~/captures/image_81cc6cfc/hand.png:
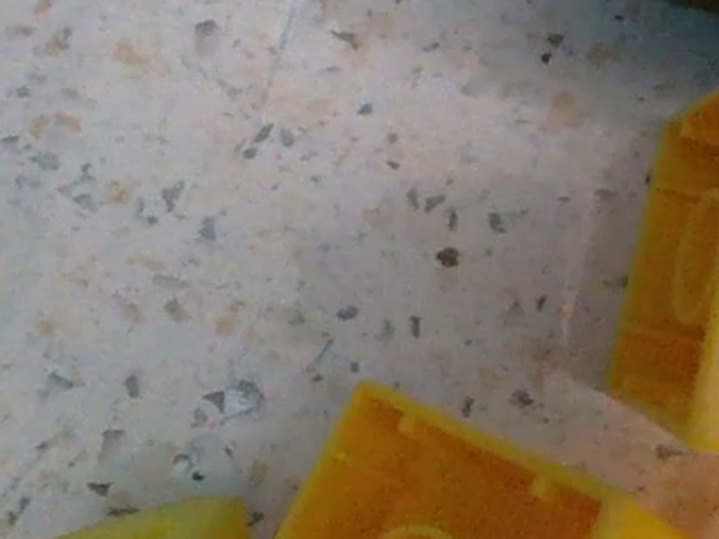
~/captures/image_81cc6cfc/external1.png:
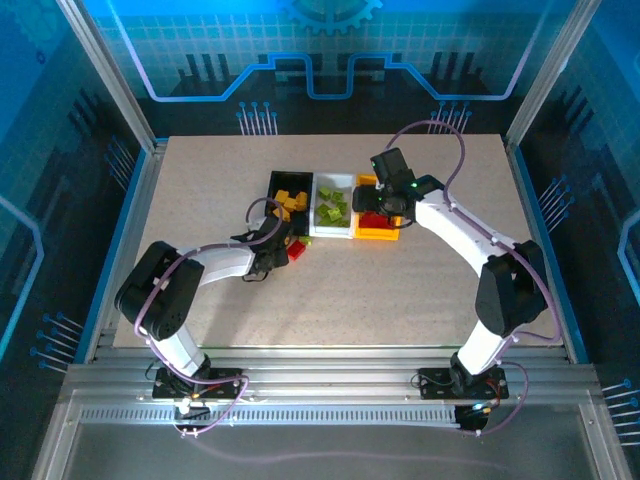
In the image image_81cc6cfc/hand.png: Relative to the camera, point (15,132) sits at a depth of 101 mm.
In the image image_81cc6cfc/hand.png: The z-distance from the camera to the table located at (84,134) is 101 mm.
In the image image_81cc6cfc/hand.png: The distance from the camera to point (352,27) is 99 mm.
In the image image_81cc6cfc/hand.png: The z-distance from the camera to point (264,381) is 99 mm.
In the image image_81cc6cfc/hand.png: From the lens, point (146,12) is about 100 mm away.
